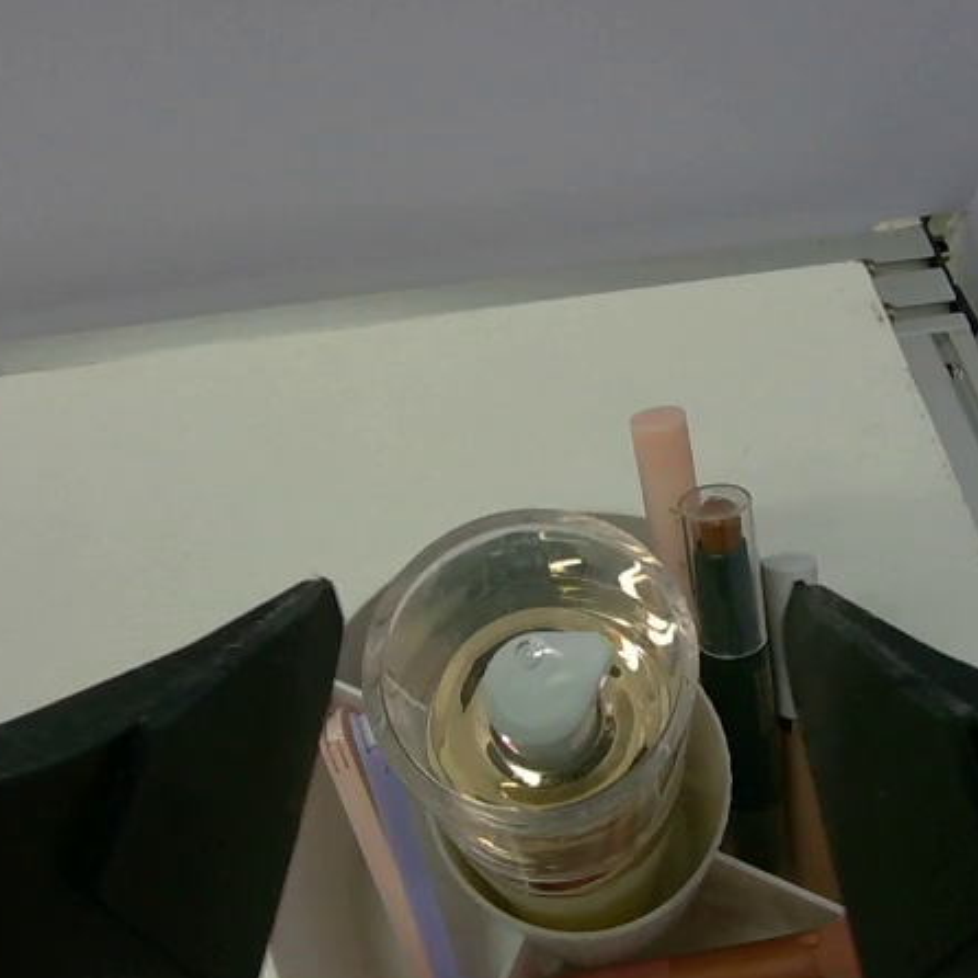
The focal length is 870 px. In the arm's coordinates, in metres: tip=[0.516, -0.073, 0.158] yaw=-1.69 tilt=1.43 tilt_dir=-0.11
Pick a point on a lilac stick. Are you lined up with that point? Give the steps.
Lilac stick: pixel (413, 882)
Spot straight below the gripper: (556, 602)
Offset right in the image ≈ -0.038 m
Offset up in the image ≈ -0.033 m
Image right, in the arm's axes = (cos(yaw), sin(yaw)) = (cos(-1.69), sin(-1.69)) = (-0.119, -0.993)
Image up, in the arm's axes = (-sin(yaw), cos(yaw)) = (0.993, -0.119)
Move = offset right × image right + offset up × image up = -0.038 × (-0.119, -0.993) + (-0.033) × (0.993, -0.119) = (-0.028, 0.042) m
Goal = tip + move = (0.516, -0.073) + (-0.028, 0.042) = (0.488, -0.031) m
Distance to move = √((-0.028)² + 0.042²) = 0.050 m
Lined up (within 0.02 m)? 0.050 ≥ 0.02, so no
